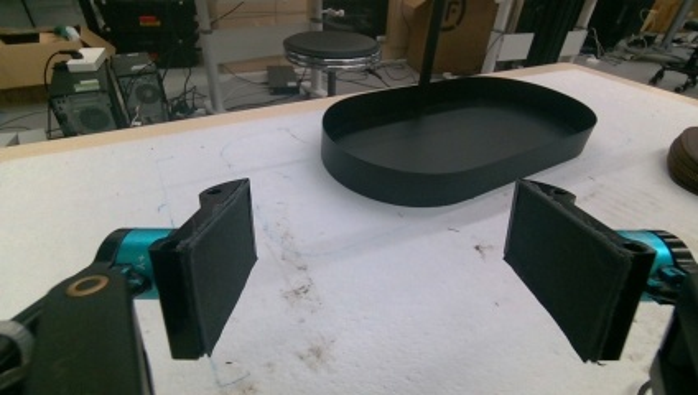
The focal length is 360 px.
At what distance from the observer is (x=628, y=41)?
332.0 centimetres

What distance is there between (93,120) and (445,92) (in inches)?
48.67

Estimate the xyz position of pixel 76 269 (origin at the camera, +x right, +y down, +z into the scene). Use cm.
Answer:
(-15.8, 4.1, 20.5)

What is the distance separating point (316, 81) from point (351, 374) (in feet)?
6.607

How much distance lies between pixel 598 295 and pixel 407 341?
4.76 inches

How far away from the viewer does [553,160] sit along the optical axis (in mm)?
321

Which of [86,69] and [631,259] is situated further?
[86,69]

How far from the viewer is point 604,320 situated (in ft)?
0.231

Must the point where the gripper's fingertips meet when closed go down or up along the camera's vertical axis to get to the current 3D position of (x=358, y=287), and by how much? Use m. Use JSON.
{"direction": "down", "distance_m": 0.044}

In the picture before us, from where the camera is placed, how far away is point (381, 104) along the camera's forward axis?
1.225 feet

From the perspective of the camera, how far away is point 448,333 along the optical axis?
183mm

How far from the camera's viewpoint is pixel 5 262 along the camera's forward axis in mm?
206

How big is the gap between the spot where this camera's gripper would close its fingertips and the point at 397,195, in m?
0.151

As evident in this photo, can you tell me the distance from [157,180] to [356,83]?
2.147 metres

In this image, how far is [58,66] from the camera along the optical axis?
49.08 inches

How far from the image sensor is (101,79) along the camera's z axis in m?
1.228

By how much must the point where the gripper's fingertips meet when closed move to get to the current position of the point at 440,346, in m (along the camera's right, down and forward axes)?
(0.036, 0.067, 0.064)

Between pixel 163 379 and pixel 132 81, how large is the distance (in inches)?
58.25

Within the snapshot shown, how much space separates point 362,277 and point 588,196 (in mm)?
210

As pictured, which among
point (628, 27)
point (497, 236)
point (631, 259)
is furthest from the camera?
point (628, 27)

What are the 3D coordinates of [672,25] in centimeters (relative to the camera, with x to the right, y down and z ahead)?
(292.9, -156.2, 322.7)

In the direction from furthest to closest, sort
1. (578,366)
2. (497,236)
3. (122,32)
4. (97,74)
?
(122,32) > (97,74) > (497,236) > (578,366)

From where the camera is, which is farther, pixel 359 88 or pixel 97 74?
pixel 359 88

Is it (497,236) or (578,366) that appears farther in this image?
(497,236)

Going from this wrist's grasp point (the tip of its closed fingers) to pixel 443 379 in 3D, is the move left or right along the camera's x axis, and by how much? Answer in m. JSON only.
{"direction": "right", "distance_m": 0.034}

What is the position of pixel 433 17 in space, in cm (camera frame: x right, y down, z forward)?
(8.1, -17.4, 34.2)

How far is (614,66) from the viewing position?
2.919 meters
